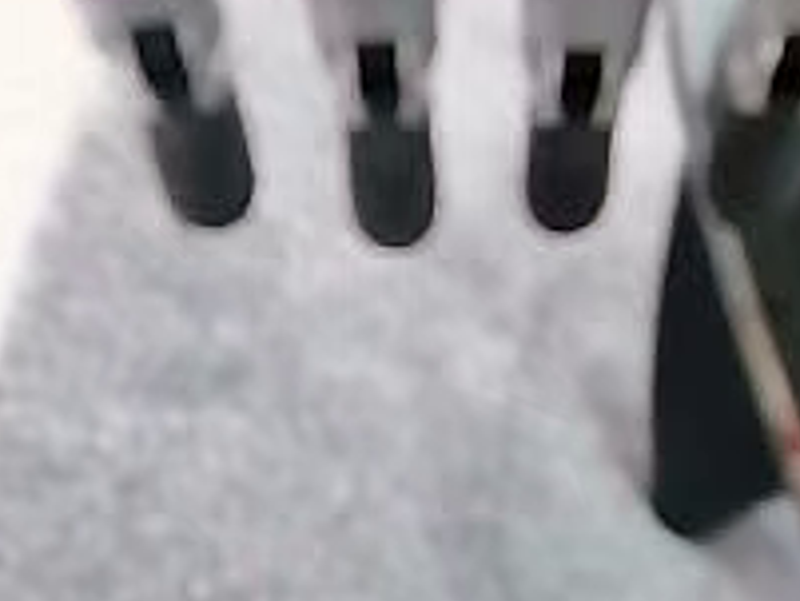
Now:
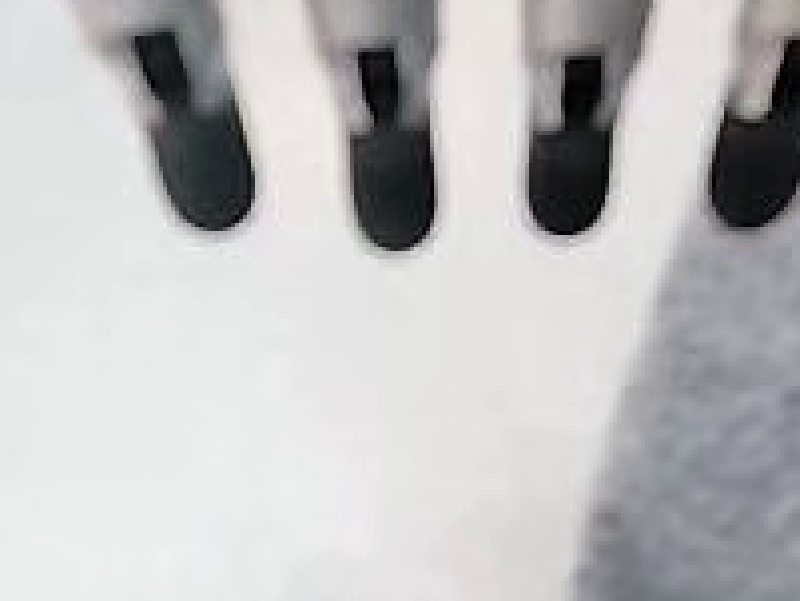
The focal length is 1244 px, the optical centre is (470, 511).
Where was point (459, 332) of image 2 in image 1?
out of view
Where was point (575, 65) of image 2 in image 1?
on the gripper
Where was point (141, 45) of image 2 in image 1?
on the gripper
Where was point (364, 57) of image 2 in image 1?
on the gripper
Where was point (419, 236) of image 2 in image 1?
on the gripper
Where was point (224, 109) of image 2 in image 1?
on the gripper
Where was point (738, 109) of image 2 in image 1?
on the gripper
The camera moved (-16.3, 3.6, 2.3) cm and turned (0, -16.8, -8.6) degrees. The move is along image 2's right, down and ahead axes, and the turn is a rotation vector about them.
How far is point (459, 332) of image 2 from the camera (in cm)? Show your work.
In image 1: out of view, so can't triangulate
Depth by eye ≈ 74.2 cm
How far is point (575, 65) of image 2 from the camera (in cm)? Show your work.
In image 1: it moves with the camera, so can't triangulate
Depth by eye ≈ 12.5 cm
